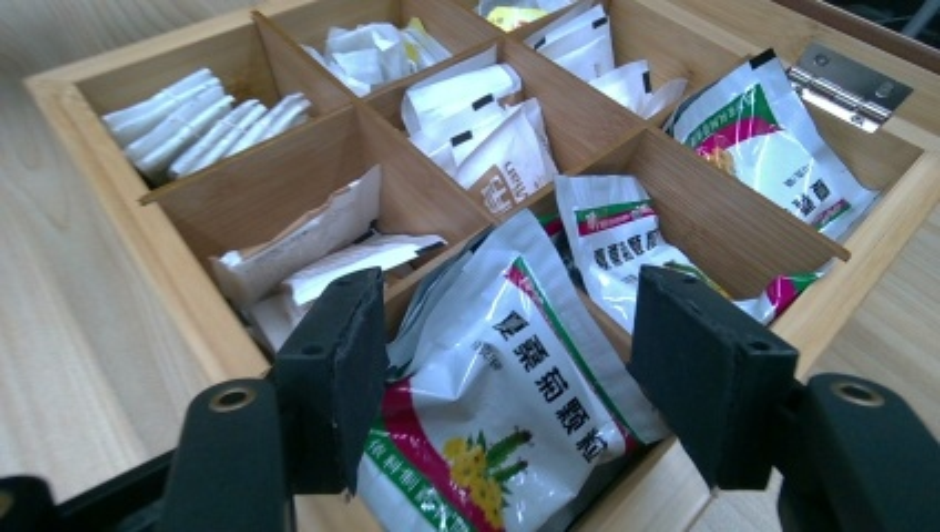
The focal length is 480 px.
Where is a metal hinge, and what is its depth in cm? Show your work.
Position in the image: (836, 83)
Opposite edges: (834, 112), (859, 63)
Span in the image = sqrt((859 - 834)^2 + (112 - 63)^2) = 55 px
Real span ≈ 2.0 cm
Distance from the camera = focal length * real span / span in the image = 480 * 2.0 / 55 = 17.5 cm
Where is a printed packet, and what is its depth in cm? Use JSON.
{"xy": [517, 406], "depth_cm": 11.6}
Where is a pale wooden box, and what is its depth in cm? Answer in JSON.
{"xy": [213, 213], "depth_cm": 15.1}
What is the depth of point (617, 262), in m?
0.147
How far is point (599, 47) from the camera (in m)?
0.217
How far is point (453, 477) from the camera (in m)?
0.110
